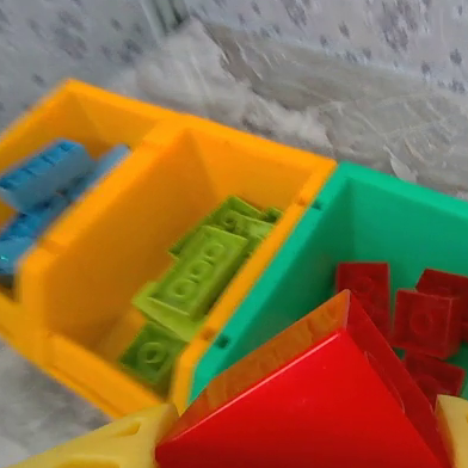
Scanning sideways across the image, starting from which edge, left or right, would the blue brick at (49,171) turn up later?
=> right
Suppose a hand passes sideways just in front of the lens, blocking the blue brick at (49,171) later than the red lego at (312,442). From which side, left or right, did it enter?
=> right
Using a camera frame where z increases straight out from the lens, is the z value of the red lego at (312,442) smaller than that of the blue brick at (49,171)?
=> yes
